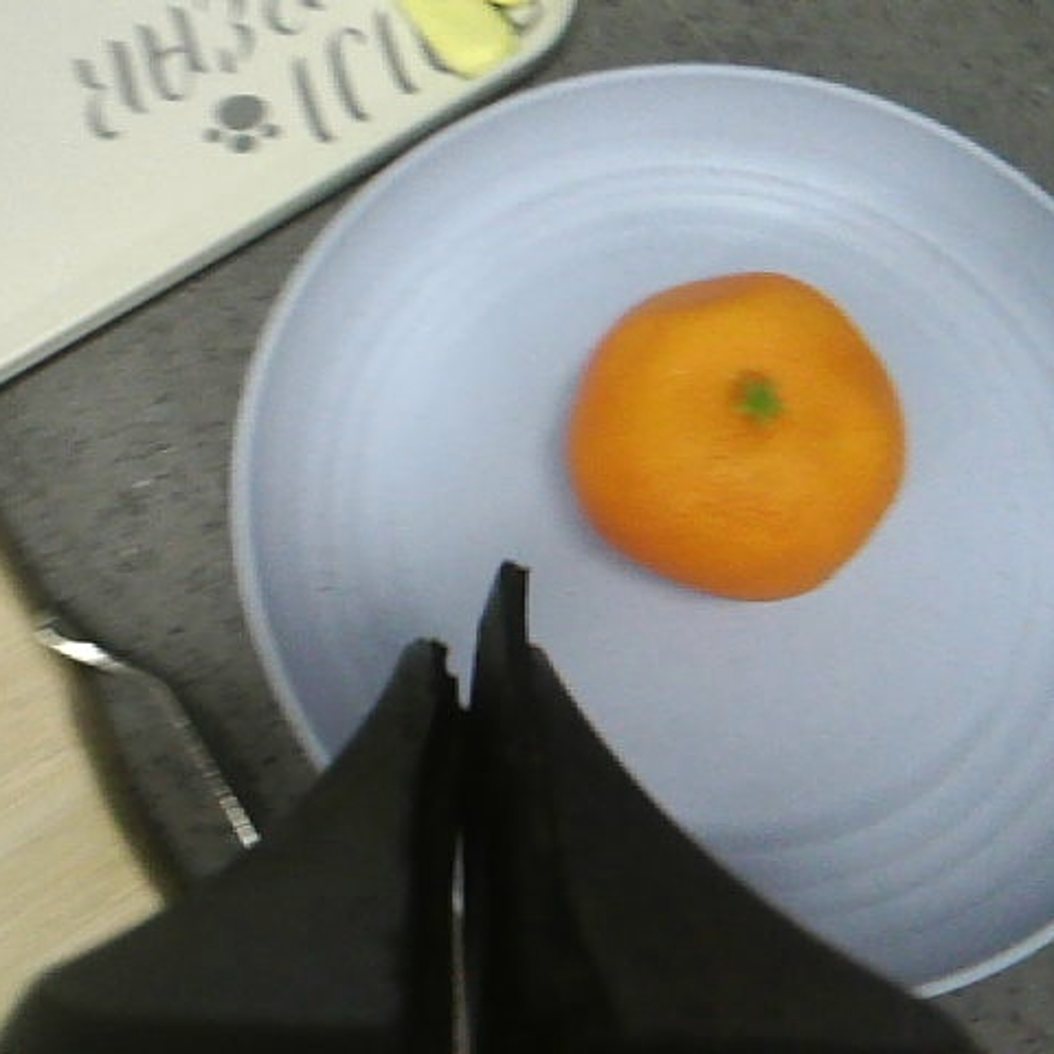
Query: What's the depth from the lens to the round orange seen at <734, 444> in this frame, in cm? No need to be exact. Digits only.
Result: 22
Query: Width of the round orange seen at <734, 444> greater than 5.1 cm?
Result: yes
